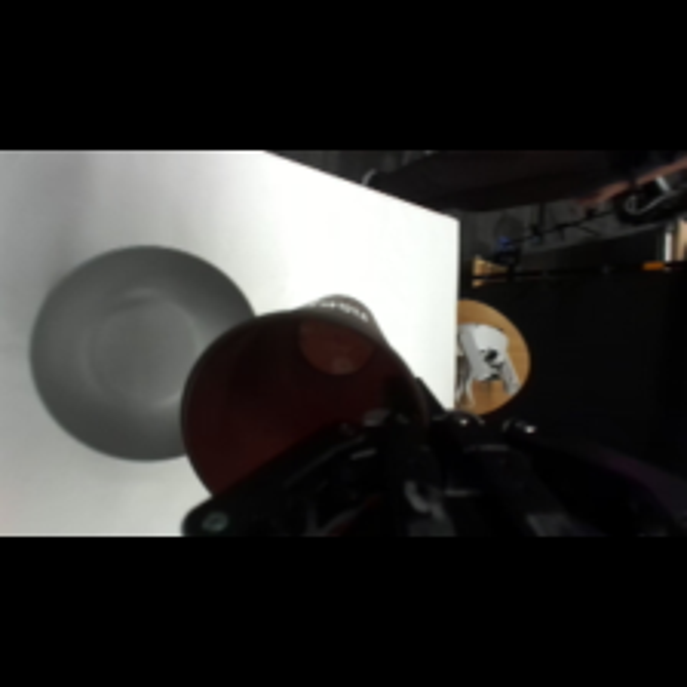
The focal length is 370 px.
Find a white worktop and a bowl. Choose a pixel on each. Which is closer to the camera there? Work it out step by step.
White worktop: at (354, 246), depth: about 48.7 cm
Bowl: at (115, 345), depth: about 32.3 cm
Depths: 32.3 < 48.7
Answer: bowl
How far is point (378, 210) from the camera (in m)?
0.512
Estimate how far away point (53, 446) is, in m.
0.302
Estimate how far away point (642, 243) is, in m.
1.013
